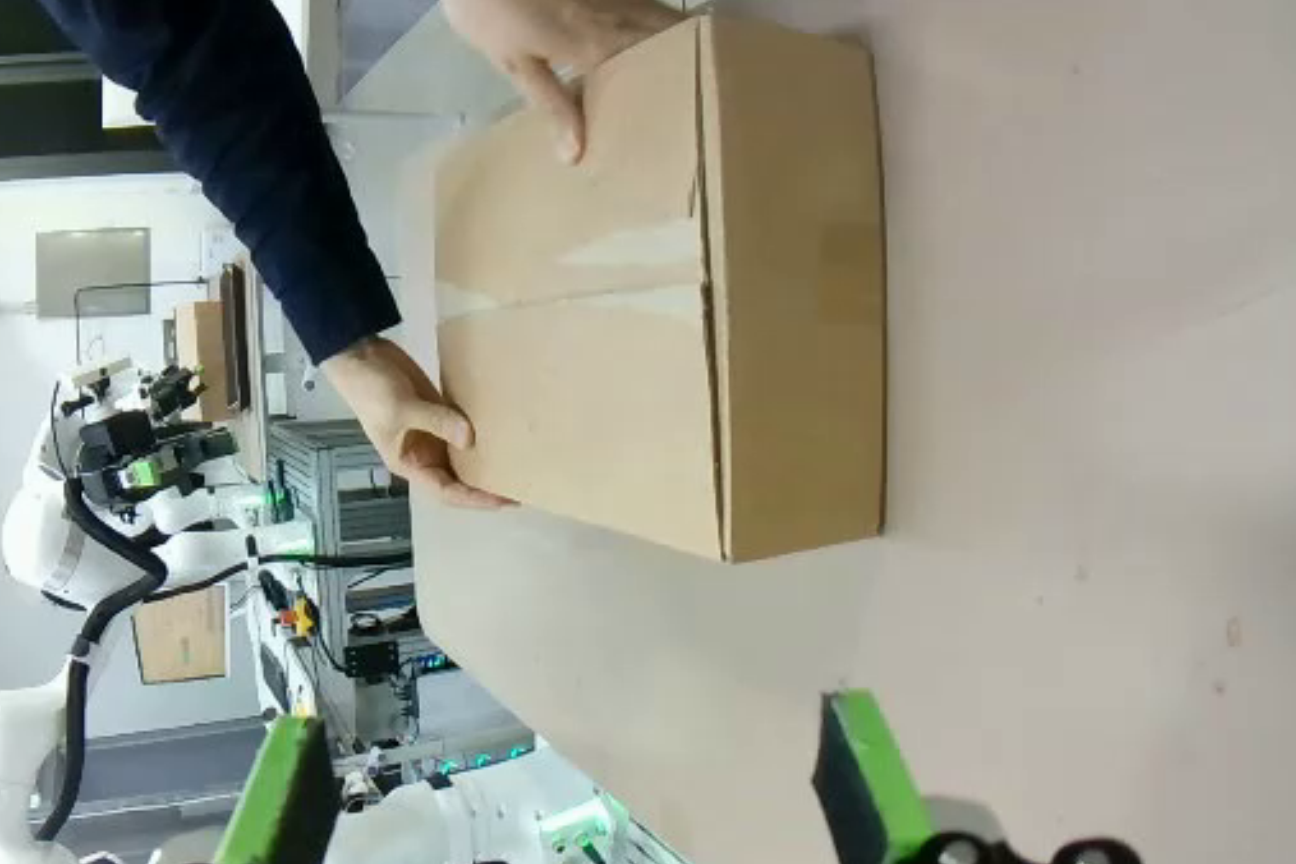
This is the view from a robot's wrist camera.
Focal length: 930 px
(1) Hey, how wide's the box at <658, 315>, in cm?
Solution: 23.5 cm
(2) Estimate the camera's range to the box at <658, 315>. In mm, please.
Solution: 410 mm
